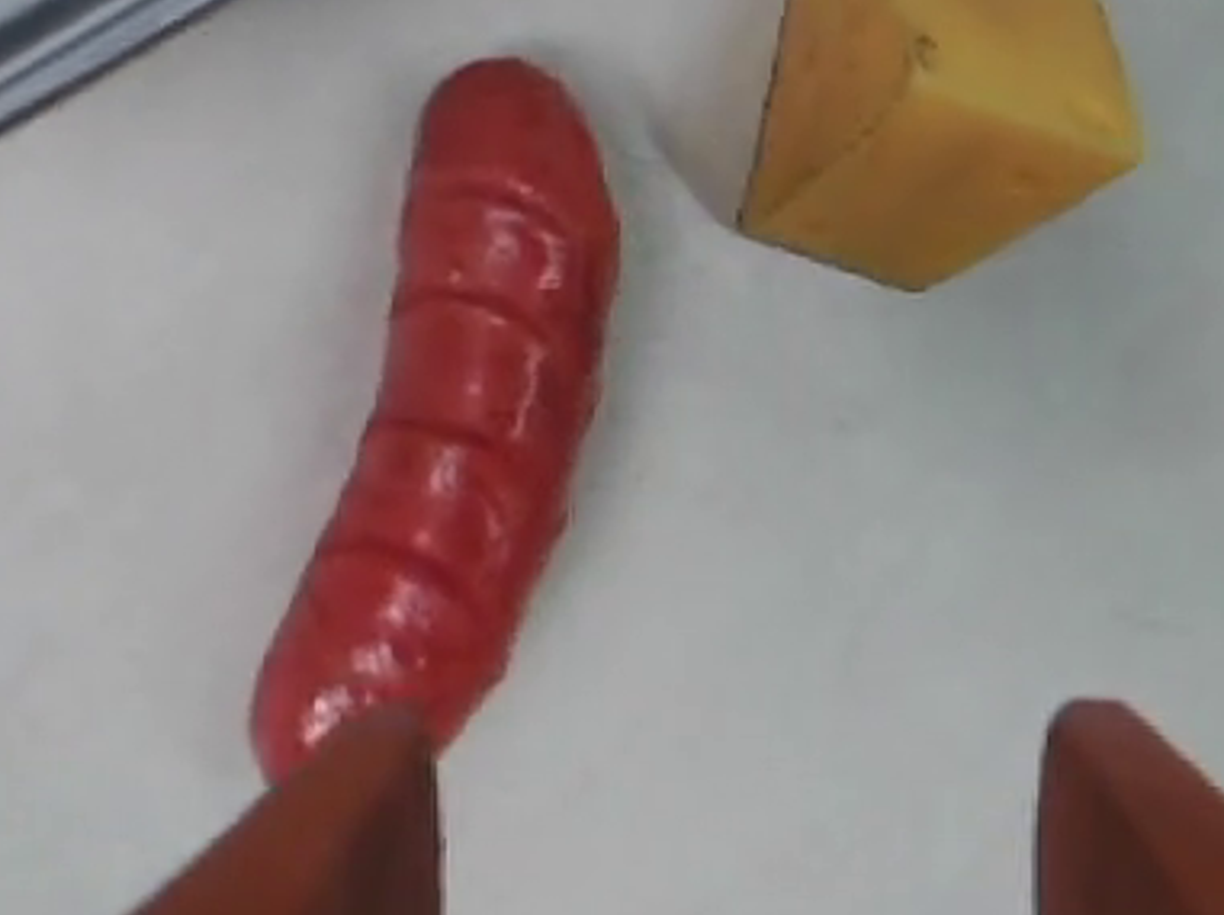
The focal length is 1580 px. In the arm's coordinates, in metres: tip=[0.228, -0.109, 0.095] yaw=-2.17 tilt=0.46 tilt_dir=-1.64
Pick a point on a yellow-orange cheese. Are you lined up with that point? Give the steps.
Yellow-orange cheese: at (936, 30)
Going straight down, the gripper lands at: (491, 602)
Error right in the image ≈ 0.054 m
Error up in the image ≈ 0.067 m
Image right, in the arm's axes = (cos(yaw), sin(yaw)) = (cos(-2.17), sin(-2.17)) = (-0.564, -0.826)
Image up, in the arm's axes = (-sin(yaw), cos(yaw)) = (0.826, -0.564)
Move = error right × image right + error up × image up = 0.054 × (-0.564, -0.826) + 0.067 × (0.826, -0.564) = (0.025, -0.082) m
Target = tip + move = (0.228, -0.109) + (0.025, -0.082) = (0.253, -0.191) m
Distance to move = √(0.025² + (-0.082)²) = 0.086 m
Lined up (within 0.02 m)? 0.086 ≥ 0.02, so no
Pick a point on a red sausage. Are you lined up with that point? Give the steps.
Red sausage: at (461, 412)
Going straight down, the gripper lands at: (491, 602)
Error right in the image ≈ -0.003 m
Error up in the image ≈ 0.022 m
Image right, in the arm's axes = (cos(yaw), sin(yaw)) = (cos(-2.17), sin(-2.17)) = (-0.564, -0.826)
Image up, in the arm's axes = (-sin(yaw), cos(yaw)) = (0.826, -0.564)
Move = error right × image right + error up × image up = -0.003 × (-0.564, -0.826) + 0.022 × (0.826, -0.564) = (0.020, -0.010) m
Target = tip + move = (0.228, -0.109) + (0.020, -0.010) = (0.248, -0.119) m
Distance to move = √(0.020² + (-0.010)²) = 0.022 m
Lined up (within 0.02 m)? 0.022 ≥ 0.02, so no
